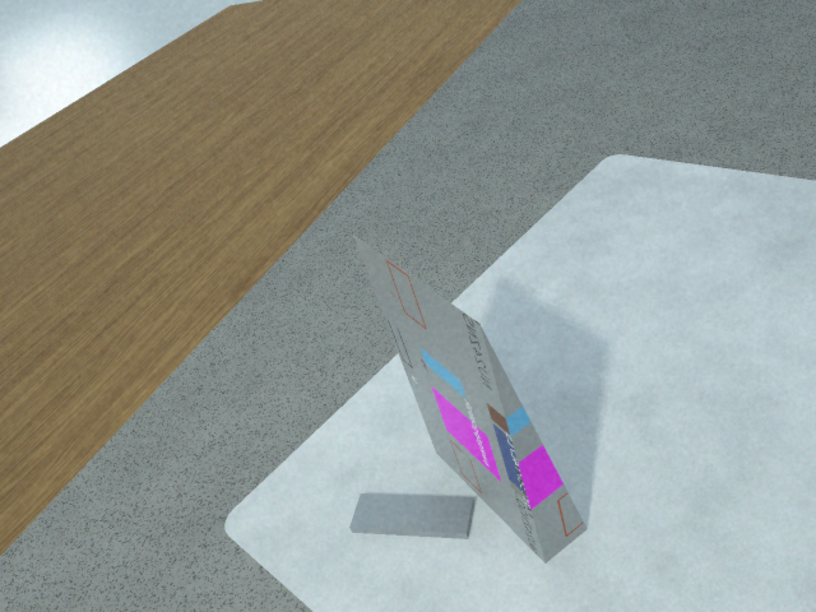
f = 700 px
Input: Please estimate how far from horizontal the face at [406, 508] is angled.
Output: 0°.
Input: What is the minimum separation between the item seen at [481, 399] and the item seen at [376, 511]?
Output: 5mm.
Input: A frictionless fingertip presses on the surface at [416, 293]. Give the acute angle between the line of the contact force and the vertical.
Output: 90°.
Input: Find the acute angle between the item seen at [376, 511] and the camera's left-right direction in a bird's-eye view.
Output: 14°.
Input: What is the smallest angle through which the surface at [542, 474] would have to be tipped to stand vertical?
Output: 0°.
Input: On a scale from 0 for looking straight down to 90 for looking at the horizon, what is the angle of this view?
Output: 54°.
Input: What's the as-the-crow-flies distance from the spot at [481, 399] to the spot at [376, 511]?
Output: 148mm.
